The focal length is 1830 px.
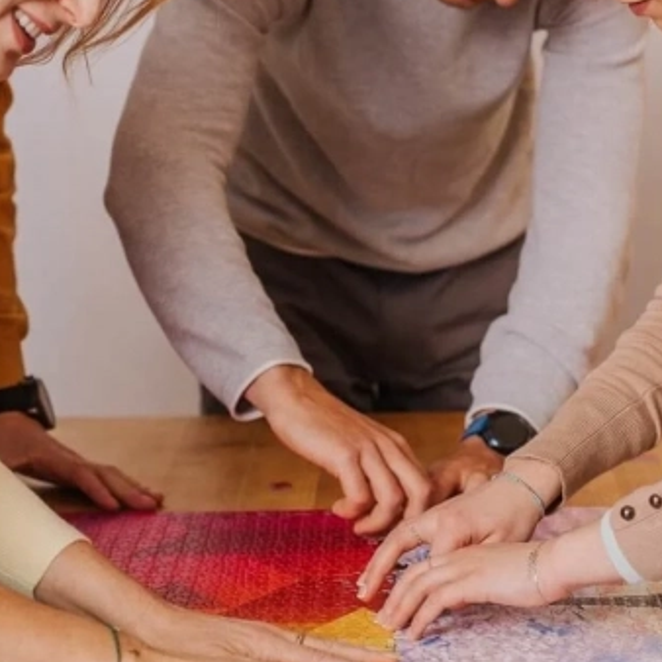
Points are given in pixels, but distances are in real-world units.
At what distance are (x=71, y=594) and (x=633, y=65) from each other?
848 millimetres

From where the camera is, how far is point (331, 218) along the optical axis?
6.77 feet

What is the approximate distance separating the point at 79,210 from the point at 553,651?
5.58 ft

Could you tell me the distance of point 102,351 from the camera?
2.97 m

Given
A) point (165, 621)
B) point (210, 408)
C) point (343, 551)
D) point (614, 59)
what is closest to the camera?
point (165, 621)

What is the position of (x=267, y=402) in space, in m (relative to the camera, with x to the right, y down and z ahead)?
(-0.06, 0.06, 1.61)

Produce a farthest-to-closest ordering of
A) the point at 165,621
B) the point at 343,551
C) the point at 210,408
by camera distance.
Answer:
the point at 210,408
the point at 343,551
the point at 165,621

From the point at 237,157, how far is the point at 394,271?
22cm

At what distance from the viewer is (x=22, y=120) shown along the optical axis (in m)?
2.82

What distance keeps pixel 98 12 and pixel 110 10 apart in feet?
0.29

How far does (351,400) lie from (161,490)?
0.46m

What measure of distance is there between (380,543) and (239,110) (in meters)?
0.45

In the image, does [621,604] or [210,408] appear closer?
[621,604]

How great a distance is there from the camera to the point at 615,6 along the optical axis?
182 centimetres

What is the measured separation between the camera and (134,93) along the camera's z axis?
1.74m

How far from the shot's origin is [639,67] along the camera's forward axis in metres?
1.85

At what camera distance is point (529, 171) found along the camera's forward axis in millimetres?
2164

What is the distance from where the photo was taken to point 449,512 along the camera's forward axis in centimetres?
148

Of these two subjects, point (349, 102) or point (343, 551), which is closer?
point (343, 551)

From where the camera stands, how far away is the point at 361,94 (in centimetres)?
194

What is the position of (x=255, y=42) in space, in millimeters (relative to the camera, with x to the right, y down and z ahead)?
(-73, -279, 1756)

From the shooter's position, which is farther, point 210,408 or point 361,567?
point 210,408

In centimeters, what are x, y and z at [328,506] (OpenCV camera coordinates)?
(0, 16, 168)
